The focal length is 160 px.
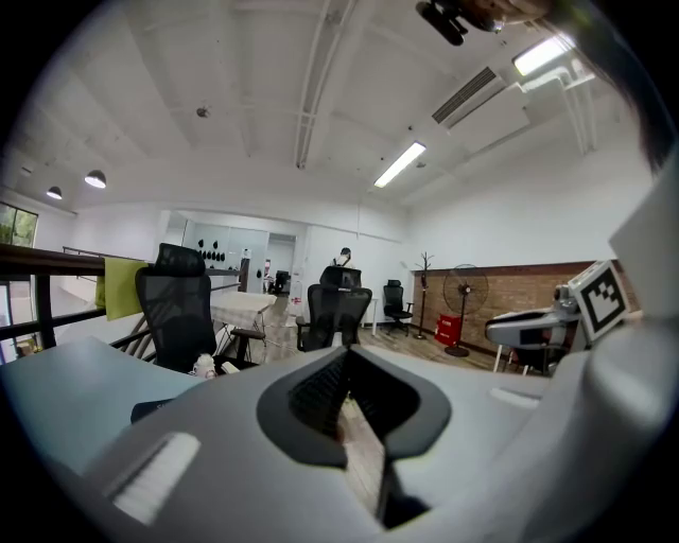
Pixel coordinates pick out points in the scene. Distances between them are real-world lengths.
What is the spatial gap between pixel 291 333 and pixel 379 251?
2640 millimetres

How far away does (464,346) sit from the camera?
91.99 inches

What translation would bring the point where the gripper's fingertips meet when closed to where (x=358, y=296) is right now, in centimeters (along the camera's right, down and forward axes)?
(10.7, 16.3, 115.9)

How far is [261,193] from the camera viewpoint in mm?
2933

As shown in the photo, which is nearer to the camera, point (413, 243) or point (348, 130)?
point (348, 130)

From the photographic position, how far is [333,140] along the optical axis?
7.836 feet

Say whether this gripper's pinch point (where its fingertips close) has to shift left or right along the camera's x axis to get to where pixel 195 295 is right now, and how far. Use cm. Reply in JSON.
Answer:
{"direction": "left", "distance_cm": 92.7}

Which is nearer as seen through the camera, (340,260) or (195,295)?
(195,295)

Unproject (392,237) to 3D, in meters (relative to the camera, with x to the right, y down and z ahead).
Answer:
(1.205, -0.814, 3.861)

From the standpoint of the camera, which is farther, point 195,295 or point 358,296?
point 358,296

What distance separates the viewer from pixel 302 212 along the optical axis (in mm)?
3203

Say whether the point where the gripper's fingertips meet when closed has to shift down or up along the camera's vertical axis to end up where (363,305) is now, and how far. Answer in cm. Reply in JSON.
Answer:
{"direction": "down", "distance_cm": 24.9}

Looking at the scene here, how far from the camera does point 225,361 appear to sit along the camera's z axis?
2.787 feet

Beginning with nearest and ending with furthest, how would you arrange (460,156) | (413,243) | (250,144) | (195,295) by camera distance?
(195,295) → (460,156) → (250,144) → (413,243)

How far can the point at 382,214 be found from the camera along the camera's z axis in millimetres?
3809

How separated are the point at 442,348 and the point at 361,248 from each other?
8.614 ft

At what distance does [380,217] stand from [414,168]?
1407 millimetres

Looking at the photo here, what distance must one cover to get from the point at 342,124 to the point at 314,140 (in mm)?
569

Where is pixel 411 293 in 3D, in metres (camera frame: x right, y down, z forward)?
(1.660, 0.585, 3.752)

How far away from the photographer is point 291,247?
201.24 inches

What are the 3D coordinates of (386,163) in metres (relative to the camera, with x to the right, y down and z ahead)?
(0.836, -2.064, 2.734)

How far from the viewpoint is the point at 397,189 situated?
3481 mm

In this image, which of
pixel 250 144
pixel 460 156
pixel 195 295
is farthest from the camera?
pixel 250 144

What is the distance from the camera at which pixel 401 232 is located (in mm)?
3959

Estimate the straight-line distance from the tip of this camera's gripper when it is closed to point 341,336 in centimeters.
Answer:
122.0

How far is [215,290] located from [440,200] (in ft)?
14.073

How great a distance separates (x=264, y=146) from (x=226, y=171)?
98.3cm
